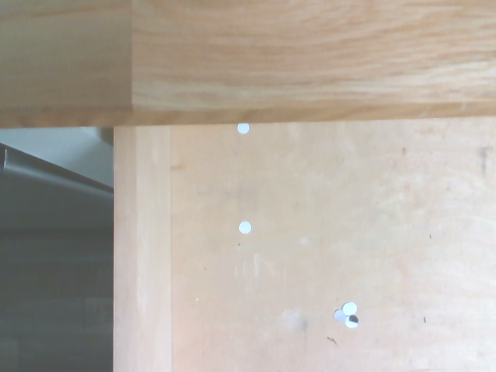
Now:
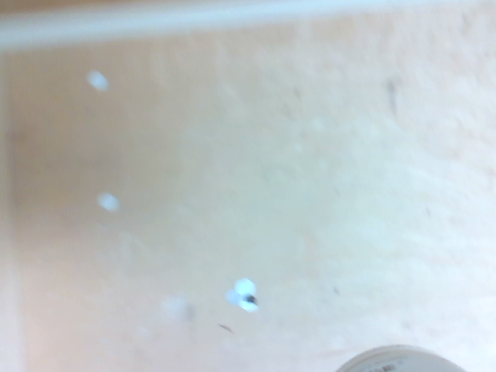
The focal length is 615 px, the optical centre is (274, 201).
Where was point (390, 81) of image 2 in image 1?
[483, 148]
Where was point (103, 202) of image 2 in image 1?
[241, 228]
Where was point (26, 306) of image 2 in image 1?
[174, 306]
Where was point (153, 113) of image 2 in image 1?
[287, 160]
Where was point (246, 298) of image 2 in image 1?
[350, 318]
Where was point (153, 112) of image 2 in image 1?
[287, 159]
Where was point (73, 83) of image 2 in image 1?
[226, 131]
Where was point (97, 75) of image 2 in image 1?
[245, 126]
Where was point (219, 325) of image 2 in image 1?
[326, 337]
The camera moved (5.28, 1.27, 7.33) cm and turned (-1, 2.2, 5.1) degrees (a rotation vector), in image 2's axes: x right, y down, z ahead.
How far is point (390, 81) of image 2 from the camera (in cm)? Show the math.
Match in image 1: (483, 148)
Lens distortion: small
Without the rotation = (483, 148) rotated by (1, -2.2, -5.1) degrees = (451, 121)
Disparity in x = 451 − 390 = 61 px
Pixels from centre = 451 − 274 = 177 px
Depth = (focal length × move right − pixels from centre × move ahead) ÷ disparity = (615 × 5.28 − 177 × 7.33) ÷ 61 = (3247.2 − 1297.41) ÷ 61 = 1949.79 ÷ 61 = 32.0 cm
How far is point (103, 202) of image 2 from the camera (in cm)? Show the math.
Match in image 1: (241, 228)
Lens distortion: small
Without the rotation = (241, 228) rotated by (1, -2.2, -5.1) degrees = (219, 221)
Disparity in x = 219 − 103 = 116 px
Pixels from centre = 219 − 274 = -55 px
Depth = (focal length × move right − pixels from centre × move ahead) ÷ disparity = (615 × 5.28 − (-55) × 7.33) ÷ 116 = (3247.2 − (-403.15)) ÷ 116 = 3650.35 ÷ 116 = 31.5 cm
